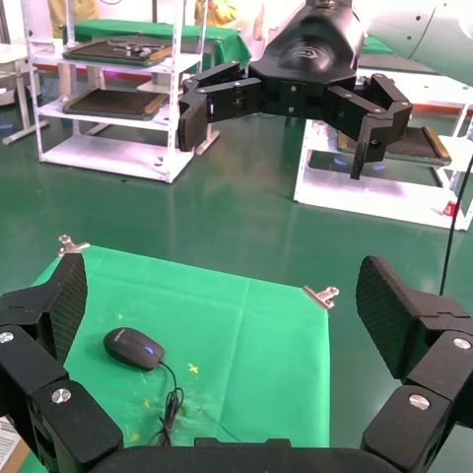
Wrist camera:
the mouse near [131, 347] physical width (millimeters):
54
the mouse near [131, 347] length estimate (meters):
0.099
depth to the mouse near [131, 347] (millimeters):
679
